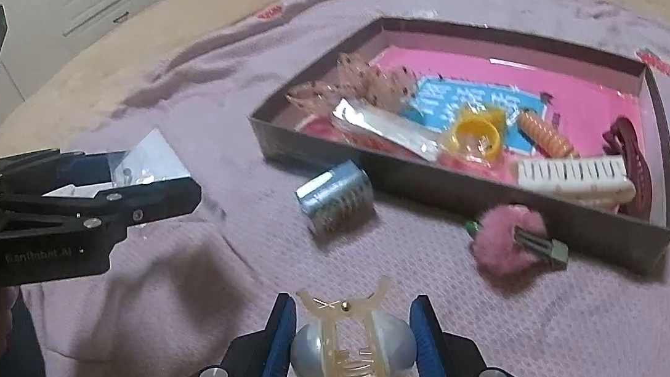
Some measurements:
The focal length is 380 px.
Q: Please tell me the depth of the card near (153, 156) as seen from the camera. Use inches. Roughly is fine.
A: Around 8 inches.
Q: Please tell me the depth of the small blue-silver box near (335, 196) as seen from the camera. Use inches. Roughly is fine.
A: Around 9 inches.
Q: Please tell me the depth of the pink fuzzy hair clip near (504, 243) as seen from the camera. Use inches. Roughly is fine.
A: Around 7 inches.
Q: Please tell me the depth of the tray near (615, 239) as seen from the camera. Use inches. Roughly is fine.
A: Around 7 inches.
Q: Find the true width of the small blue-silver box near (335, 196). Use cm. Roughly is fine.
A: My estimate is 4 centimetres.
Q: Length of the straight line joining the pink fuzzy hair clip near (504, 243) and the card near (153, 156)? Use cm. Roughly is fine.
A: I'd say 20 centimetres.
